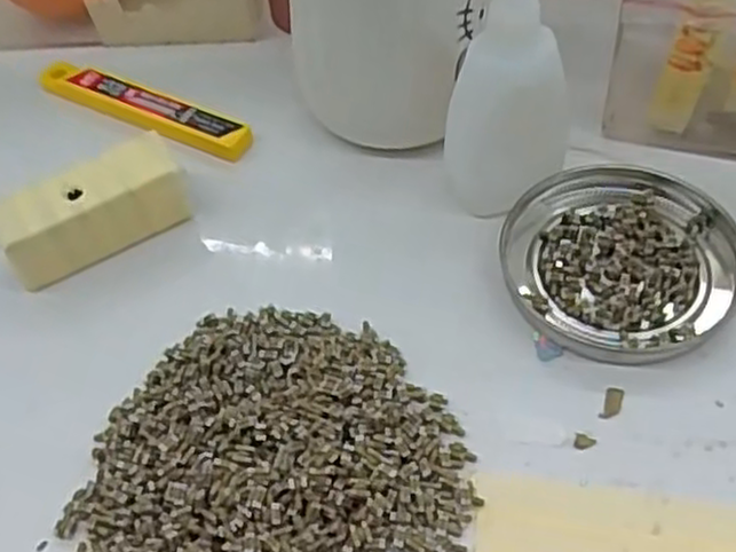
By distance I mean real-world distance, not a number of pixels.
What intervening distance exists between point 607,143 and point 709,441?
127 mm

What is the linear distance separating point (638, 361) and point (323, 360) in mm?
100

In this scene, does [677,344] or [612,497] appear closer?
[612,497]

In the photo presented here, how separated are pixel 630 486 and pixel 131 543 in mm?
143

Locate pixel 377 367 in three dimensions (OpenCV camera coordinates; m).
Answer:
(0.003, 0.029, 0.271)

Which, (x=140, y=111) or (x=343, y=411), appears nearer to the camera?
(x=343, y=411)

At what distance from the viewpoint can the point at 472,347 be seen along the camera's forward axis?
10.92 inches

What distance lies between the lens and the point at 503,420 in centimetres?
26.0

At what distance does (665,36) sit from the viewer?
29.0cm

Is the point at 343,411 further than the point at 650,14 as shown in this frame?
No

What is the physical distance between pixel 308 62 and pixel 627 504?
0.192 meters

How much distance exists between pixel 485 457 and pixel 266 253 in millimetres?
110

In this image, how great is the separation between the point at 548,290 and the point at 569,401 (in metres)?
0.041

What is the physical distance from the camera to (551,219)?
303 mm

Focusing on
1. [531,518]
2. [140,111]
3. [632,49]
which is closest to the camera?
[531,518]

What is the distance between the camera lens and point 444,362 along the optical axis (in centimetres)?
27.4

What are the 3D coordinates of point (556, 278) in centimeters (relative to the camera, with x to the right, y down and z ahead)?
(6.4, 0.1, 28.7)

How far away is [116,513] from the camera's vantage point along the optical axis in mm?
245

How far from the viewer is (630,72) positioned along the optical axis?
0.306 m

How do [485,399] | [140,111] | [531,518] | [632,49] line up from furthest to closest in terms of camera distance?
[140,111] → [632,49] → [485,399] → [531,518]

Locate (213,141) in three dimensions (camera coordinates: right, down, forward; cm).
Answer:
(-5.9, -5.2, 32.9)

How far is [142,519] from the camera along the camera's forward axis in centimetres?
24.2

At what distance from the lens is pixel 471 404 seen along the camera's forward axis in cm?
26.4
